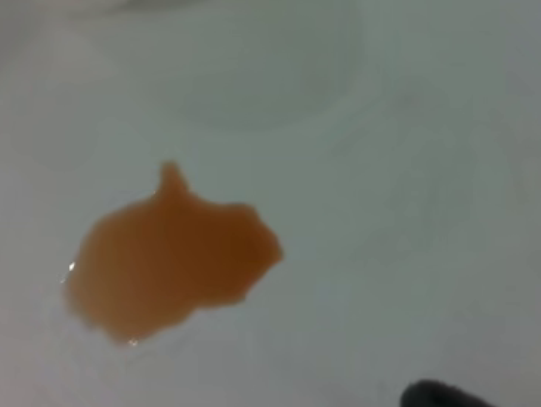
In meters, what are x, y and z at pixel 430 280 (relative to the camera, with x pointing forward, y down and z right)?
(0.262, 0.023, 0.047)

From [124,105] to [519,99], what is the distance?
5.02 inches

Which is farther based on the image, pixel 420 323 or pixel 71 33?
pixel 71 33

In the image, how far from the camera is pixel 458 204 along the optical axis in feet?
0.89

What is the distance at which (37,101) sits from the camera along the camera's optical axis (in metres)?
0.30

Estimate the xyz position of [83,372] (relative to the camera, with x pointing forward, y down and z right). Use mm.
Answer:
(259, 47, -52)

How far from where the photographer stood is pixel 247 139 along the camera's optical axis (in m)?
0.28

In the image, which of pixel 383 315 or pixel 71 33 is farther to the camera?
pixel 71 33

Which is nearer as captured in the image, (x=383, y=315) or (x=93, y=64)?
(x=383, y=315)

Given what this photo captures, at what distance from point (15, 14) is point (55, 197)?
72 millimetres

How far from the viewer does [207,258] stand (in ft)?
0.89

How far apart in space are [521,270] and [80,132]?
0.472ft

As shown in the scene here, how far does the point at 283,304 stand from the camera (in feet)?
0.86

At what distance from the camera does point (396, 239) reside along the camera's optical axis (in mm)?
268

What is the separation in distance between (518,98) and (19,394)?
17.4 centimetres

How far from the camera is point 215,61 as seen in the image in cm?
29.7

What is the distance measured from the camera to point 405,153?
0.914ft

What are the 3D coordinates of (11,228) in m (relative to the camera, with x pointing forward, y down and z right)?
(0.279, 0.007, -0.078)

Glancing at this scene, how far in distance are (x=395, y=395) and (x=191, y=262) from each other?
0.234 feet

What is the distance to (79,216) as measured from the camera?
0.914 ft

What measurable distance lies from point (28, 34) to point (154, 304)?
106 millimetres
